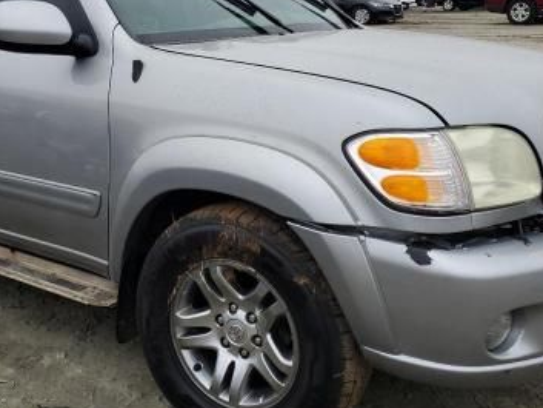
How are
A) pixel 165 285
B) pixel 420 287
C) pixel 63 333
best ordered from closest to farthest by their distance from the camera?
pixel 420 287 < pixel 165 285 < pixel 63 333

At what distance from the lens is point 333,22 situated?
3.70 m

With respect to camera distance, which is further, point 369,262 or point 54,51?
point 54,51

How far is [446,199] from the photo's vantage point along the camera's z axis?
2.22 meters

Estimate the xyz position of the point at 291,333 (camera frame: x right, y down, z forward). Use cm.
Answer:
(6, 40, 247)

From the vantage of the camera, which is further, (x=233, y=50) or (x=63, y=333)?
(x=63, y=333)

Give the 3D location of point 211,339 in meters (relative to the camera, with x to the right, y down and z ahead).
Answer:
(-0.20, 0.46, 2.67)

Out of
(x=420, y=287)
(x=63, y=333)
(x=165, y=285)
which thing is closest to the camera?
(x=420, y=287)

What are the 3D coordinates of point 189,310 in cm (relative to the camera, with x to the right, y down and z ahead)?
(-28, 36, 270)

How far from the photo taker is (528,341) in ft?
7.61

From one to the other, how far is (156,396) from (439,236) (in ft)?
4.42

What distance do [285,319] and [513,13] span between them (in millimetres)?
20534

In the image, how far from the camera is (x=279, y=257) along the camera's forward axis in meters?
2.36

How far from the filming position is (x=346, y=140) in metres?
2.25

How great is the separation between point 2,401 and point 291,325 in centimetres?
127

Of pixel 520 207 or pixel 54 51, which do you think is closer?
pixel 520 207

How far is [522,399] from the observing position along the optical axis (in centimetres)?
306

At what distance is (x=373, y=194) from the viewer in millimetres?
2226

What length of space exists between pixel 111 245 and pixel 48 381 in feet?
2.25

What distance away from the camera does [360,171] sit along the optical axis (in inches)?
88.2

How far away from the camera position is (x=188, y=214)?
2621 mm

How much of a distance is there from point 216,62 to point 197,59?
0.25 feet

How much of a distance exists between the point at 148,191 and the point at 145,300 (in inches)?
15.7
